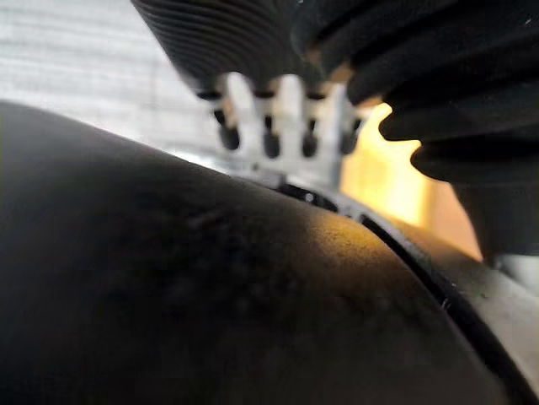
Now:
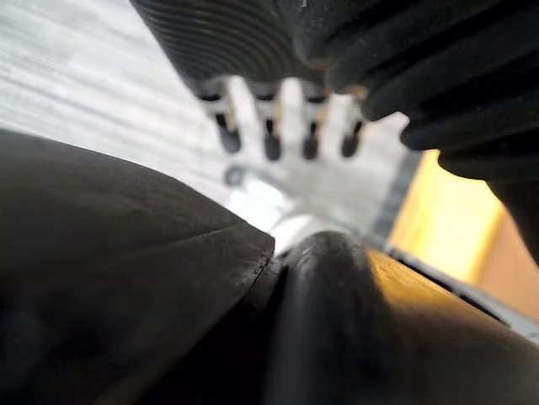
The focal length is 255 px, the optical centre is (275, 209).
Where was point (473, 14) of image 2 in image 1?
on the gripper
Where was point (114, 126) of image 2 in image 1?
hidden
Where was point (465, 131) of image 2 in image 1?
on the gripper
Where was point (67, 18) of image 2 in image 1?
out of view
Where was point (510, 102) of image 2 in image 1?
on the gripper
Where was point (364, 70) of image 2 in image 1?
on the gripper
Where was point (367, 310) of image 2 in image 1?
on the gripper
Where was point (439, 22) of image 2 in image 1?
on the gripper
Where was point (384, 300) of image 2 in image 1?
on the gripper
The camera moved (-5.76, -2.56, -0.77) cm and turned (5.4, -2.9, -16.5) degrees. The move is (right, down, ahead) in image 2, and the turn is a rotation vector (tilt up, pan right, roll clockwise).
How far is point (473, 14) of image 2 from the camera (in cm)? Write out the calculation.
Same point in image 1: it moves with the camera, so can't triangulate
Depth by eye ≈ 4.1 cm
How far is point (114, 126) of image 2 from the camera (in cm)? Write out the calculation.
Same point in image 1: hidden, so can't triangulate
Depth by eye ≈ 54.6 cm
